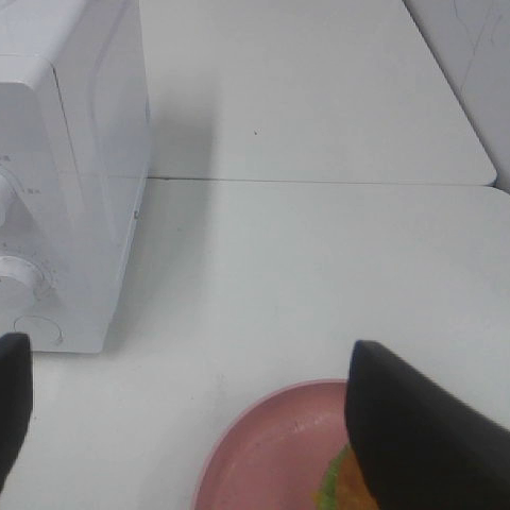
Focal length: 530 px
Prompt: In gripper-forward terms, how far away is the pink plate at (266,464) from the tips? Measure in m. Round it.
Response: I'd say 0.18 m.

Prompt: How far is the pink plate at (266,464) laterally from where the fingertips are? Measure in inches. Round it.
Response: 2 in right or so.

